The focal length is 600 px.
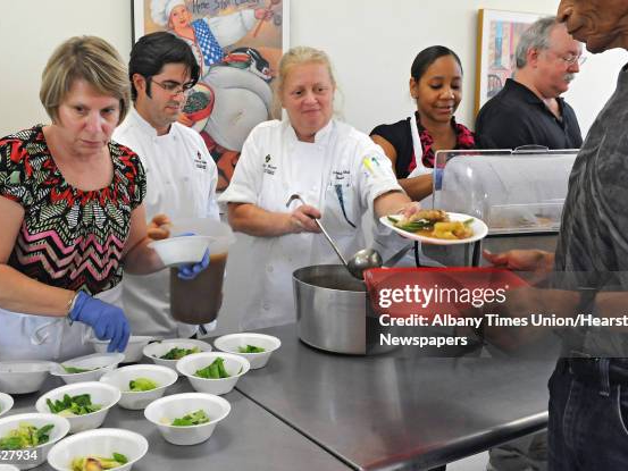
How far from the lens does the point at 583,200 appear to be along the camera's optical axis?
0.97 metres

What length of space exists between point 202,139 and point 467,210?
130cm

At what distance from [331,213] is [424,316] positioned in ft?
3.23

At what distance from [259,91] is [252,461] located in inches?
81.4

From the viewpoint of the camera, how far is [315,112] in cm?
206

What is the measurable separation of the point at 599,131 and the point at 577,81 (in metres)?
3.35

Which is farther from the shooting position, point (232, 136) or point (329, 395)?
point (232, 136)

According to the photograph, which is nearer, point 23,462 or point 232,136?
point 23,462

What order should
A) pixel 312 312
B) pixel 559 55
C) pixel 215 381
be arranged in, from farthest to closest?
pixel 559 55 > pixel 312 312 > pixel 215 381

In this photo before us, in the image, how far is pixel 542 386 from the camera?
4.39 ft

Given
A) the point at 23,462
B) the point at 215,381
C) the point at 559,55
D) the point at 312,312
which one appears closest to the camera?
the point at 23,462

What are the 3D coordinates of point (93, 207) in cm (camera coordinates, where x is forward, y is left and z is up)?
(150, 55, 7)

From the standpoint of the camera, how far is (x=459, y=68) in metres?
2.48

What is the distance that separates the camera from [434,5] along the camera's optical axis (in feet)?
10.8

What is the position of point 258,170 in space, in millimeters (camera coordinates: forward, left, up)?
(2178, 202, 235)

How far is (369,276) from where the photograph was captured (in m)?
1.29

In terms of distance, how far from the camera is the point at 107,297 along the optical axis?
162 cm

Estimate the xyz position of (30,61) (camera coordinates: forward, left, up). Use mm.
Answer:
(2221, 1059, 648)

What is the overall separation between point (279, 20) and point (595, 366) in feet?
7.34

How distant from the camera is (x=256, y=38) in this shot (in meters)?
2.72

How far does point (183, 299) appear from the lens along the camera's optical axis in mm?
1492

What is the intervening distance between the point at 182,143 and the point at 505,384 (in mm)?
1382

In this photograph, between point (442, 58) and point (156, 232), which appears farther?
point (442, 58)
